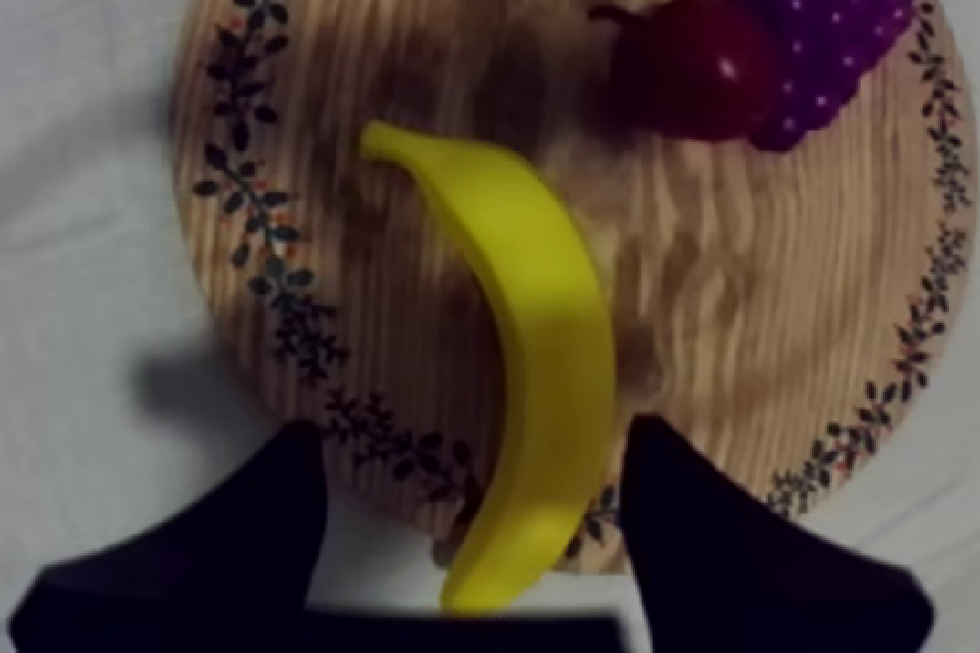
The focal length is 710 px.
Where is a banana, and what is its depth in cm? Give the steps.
Location: (548, 314)
Opposite edges: (469, 141), (545, 572)
Size in the image = √((545 − 469)² + (572 − 141)²) = 438 px
Real size ≈ 12.3 cm
Depth = focal length × real size ÷ size in the image = 710 × 12.3 ÷ 438 = 19.9 cm
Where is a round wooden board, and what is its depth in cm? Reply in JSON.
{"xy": [747, 314], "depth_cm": 23.5}
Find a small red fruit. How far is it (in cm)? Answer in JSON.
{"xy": [701, 70], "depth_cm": 18.9}
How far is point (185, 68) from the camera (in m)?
0.18
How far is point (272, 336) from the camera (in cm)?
19.6
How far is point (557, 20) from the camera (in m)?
0.22
